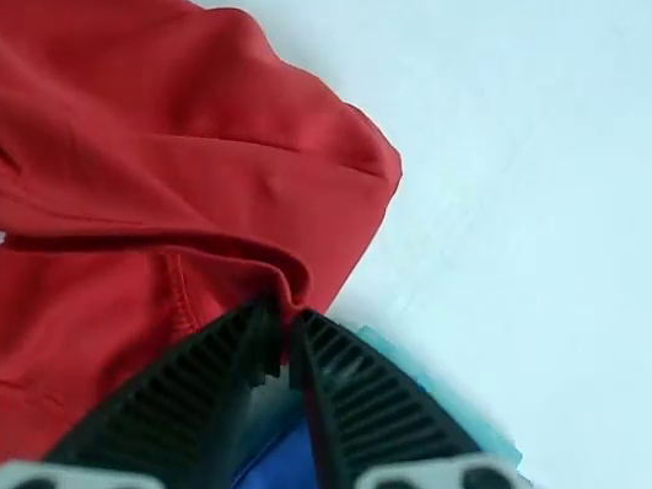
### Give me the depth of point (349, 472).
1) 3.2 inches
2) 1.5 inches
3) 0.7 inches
1

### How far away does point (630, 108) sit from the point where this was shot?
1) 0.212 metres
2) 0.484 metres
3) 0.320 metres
3

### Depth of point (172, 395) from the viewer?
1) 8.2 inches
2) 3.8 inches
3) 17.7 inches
2

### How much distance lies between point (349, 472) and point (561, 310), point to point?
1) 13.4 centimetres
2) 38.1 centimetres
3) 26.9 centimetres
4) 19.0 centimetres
3

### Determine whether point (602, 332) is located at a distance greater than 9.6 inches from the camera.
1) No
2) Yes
2

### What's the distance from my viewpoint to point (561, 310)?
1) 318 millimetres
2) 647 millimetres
1

